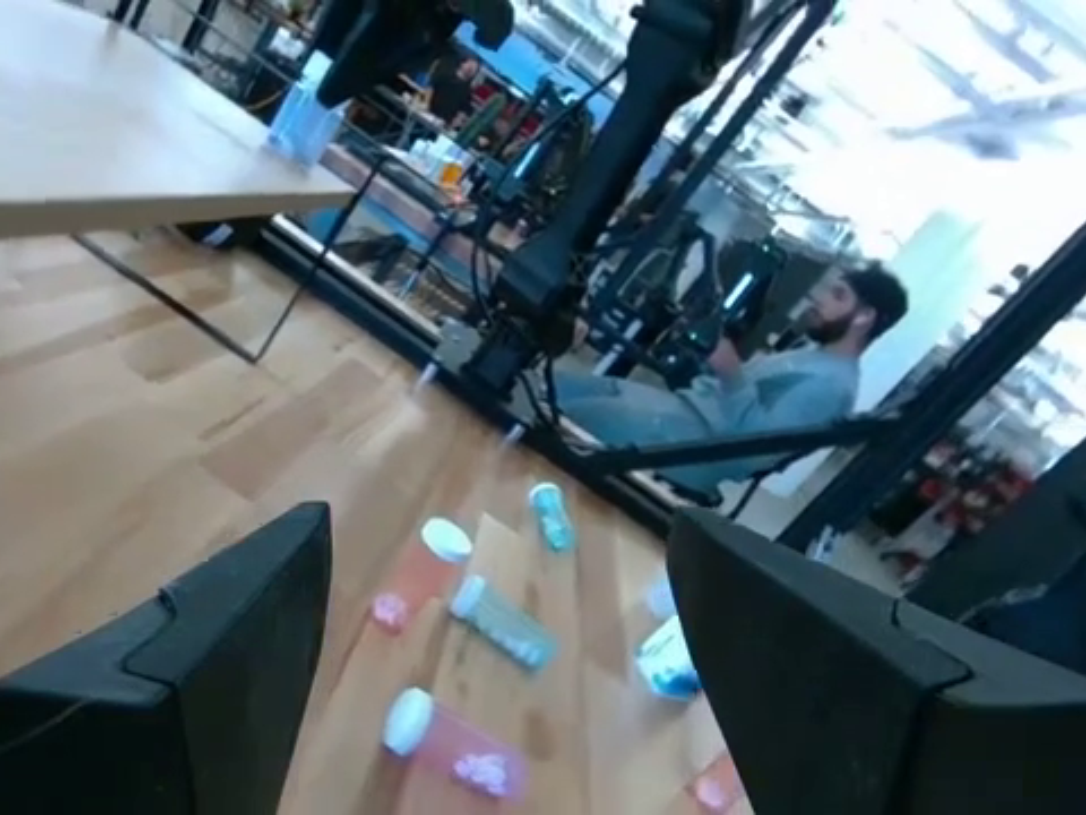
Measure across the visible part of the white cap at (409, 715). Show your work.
Actual span ≈ 2.8 cm
Endpoints: (392, 752), (422, 691)
Span in the image = √((422 − 392)² + (752 − 691)²) = 68 px
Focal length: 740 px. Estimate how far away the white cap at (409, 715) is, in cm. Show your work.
Distance = focal length × actual span ÷ span in the image = 740 × 2.8 ÷ 68 = 30.5 cm
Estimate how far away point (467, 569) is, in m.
0.48
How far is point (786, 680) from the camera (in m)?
0.08
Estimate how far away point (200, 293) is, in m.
0.59
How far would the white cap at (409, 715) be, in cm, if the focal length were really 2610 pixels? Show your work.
Distance = focal length × actual span ÷ span in the image = 2610 × 2.8 ÷ 68 = 107.5 cm
